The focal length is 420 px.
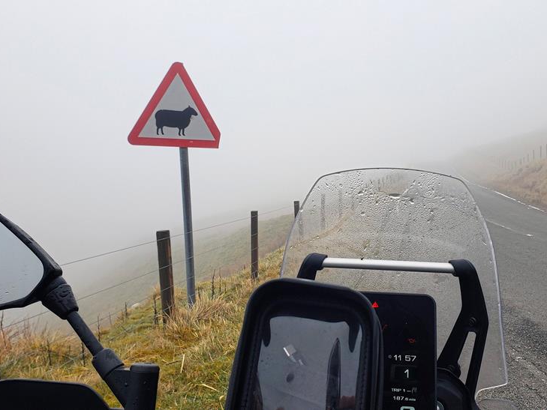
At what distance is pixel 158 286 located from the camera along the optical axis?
6.38 metres

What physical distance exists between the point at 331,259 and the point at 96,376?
8.88ft

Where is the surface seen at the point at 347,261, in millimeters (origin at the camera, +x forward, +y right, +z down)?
(1554, 279, 211)

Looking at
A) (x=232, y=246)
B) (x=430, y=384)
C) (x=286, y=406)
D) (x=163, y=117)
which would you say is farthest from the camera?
(x=232, y=246)

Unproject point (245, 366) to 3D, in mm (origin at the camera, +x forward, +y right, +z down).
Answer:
(839, -56, 327)

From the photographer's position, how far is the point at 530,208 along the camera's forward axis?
17217 millimetres

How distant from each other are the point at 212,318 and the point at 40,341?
1679mm

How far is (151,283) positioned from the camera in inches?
273

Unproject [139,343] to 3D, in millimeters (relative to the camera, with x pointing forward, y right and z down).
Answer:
(4180, -1337, 1391)

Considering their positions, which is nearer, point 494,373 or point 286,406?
point 286,406

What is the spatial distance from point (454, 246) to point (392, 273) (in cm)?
27

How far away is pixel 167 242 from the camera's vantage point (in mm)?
4925

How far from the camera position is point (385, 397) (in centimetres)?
131

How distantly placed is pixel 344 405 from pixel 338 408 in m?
0.01

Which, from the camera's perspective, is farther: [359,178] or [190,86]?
[190,86]

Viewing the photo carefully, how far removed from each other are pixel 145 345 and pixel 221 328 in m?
0.76

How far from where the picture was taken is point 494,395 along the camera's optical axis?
3.17m

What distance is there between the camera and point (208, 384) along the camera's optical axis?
10.6 ft

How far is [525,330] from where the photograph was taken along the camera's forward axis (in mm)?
4510

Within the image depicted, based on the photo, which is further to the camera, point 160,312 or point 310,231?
point 160,312

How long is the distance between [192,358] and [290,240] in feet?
7.70

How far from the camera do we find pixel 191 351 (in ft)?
12.4

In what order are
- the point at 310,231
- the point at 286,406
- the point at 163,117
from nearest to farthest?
1. the point at 286,406
2. the point at 310,231
3. the point at 163,117
